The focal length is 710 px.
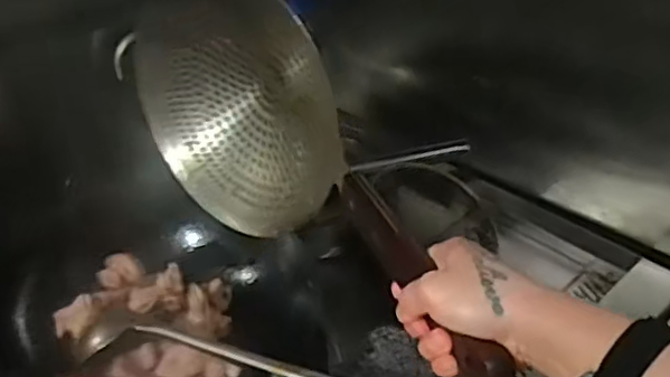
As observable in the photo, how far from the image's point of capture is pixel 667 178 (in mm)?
1075

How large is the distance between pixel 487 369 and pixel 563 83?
81.2 centimetres

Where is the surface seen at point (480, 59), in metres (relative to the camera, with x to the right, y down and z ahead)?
(0.241, -0.214, 1.196)

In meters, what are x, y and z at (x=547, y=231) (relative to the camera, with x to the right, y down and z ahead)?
(0.331, 0.066, 1.131)

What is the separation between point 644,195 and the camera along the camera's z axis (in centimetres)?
109.7

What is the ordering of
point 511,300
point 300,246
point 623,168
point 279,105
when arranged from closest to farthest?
point 511,300, point 279,105, point 300,246, point 623,168

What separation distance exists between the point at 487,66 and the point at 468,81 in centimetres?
3.9

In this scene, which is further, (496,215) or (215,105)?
(496,215)

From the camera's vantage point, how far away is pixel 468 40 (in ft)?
3.92

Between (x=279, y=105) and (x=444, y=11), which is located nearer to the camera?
(x=279, y=105)

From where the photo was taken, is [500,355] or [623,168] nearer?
[500,355]

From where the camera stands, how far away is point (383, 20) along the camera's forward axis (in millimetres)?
1237

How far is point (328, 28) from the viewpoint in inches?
50.41

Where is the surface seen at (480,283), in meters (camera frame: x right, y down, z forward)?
(0.090, 0.059, 0.447)

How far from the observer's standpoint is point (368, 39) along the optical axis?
1260 millimetres

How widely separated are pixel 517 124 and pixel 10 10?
3.862 ft

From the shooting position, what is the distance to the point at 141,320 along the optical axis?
79.6cm

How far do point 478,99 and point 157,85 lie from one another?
23.22 inches

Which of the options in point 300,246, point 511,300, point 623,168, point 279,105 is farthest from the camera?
point 623,168

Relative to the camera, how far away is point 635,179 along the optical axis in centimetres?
110.6

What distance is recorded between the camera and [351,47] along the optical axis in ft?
4.18

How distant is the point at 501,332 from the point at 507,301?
0.02m

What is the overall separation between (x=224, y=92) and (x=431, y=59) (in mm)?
508
